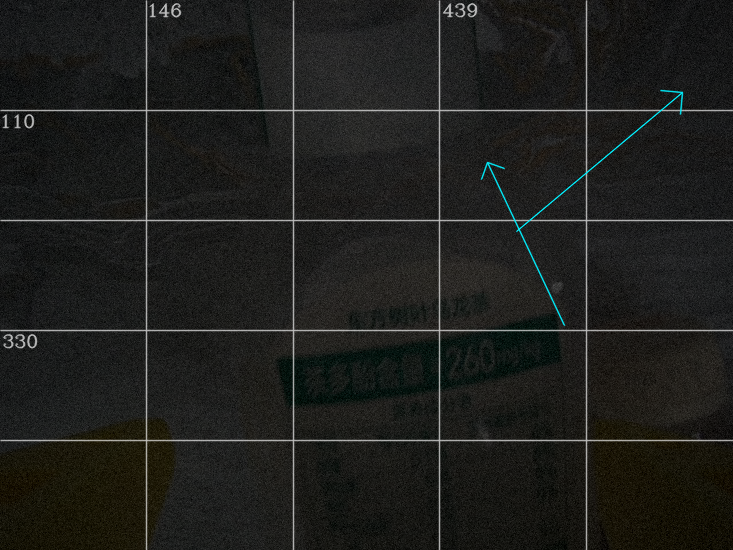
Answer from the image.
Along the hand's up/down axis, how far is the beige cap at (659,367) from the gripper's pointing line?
up 0.9 cm

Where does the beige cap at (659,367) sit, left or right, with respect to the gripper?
right

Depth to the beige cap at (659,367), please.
approximately 10.1 cm

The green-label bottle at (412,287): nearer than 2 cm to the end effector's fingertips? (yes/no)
no

